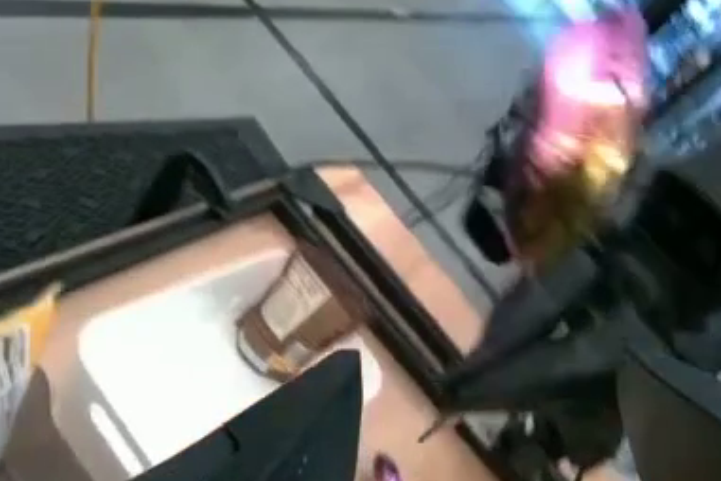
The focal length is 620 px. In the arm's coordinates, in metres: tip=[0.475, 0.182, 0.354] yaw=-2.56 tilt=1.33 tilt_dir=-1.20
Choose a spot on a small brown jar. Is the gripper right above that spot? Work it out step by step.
Small brown jar: at (307, 311)
Spot straight below the gripper: below the picture
Error right in the picture ≈ 0.074 m
Error up in the picture ≈ 0.266 m
Picture right, in the arm's axes = (cos(yaw), sin(yaw)) = (cos(-2.56), sin(-2.56)) = (-0.836, -0.549)
Picture up, in the arm's axes = (-sin(yaw), cos(yaw)) = (0.549, -0.836)
Move = error right · picture right + error up · picture up = 0.074 · (-0.836, -0.549) + 0.266 · (0.549, -0.836) = (0.084, -0.263) m
New position = tip + move = (0.475, 0.182) + (0.084, -0.263) = (0.559, -0.081) m
Length of the move = √(0.084² + (-0.263)²) = 0.276 m
Lined up (within 0.02 m)? 0.276 ≥ 0.02, so no
